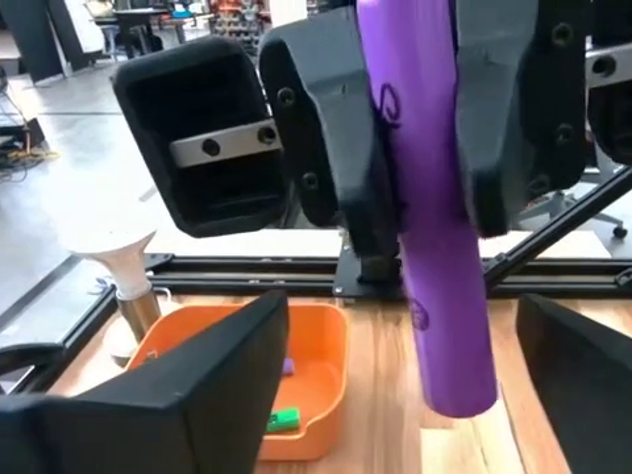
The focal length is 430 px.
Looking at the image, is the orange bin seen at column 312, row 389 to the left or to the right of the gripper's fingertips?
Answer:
Left
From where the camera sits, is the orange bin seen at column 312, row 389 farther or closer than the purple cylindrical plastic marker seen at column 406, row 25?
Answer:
Farther
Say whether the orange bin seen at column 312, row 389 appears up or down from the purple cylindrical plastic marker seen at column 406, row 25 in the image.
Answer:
Down
